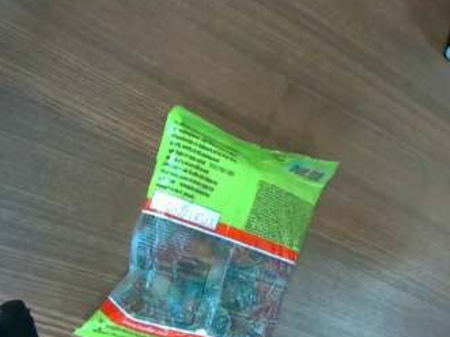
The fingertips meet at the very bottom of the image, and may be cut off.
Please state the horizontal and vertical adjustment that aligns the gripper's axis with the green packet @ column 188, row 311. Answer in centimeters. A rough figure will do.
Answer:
Left 4 cm, down 14 cm
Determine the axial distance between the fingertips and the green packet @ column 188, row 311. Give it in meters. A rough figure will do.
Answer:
0.15 m
